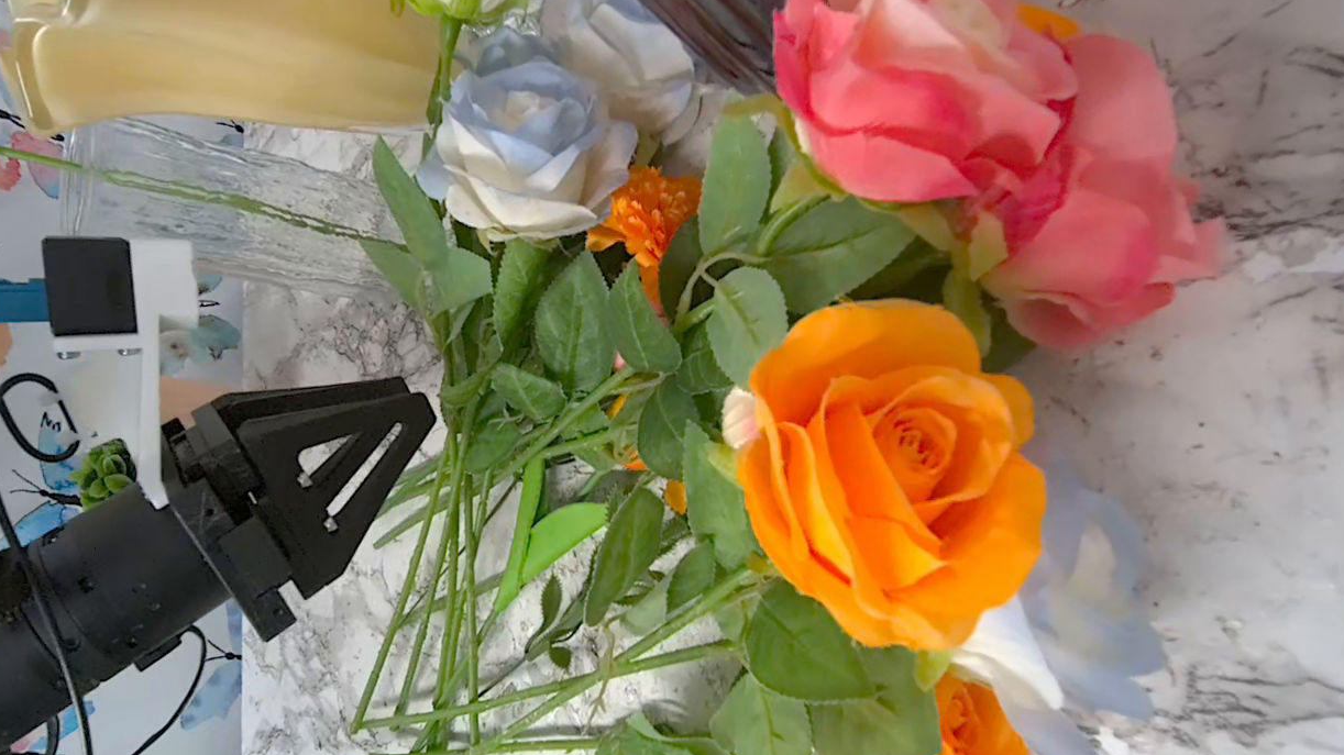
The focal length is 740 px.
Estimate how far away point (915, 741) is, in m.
0.193
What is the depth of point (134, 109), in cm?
30.7
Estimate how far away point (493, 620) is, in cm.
41.7
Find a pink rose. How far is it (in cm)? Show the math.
Location: (921, 84)
Endpoints: (776, 76), (1070, 65)
Apparent span = √((1070 − 776)² + (76 − 65)²) = 294 px
Actual span ≈ 7.0 cm
Distance = focal length × actual span ÷ apparent span = 740 × 7.0 ÷ 294 = 17.6 cm
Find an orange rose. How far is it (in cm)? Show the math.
Location: (891, 486)
Endpoints: (783, 575), (995, 375)
Apparent span = √((995 − 783)² + (575 − 375)²) = 291 px
Actual span ≈ 6.9 cm
Distance = focal length × actual span ÷ apparent span = 740 × 6.9 ÷ 291 = 17.5 cm
